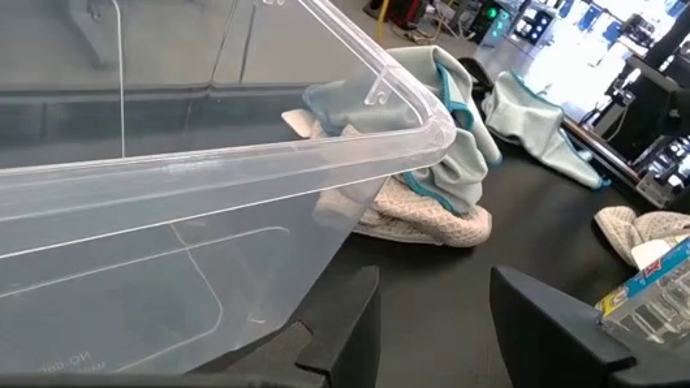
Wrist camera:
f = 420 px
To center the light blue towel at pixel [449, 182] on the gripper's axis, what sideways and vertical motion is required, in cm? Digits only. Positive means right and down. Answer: 3.0, 3.3
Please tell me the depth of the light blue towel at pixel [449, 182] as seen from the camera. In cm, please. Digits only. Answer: 32.8
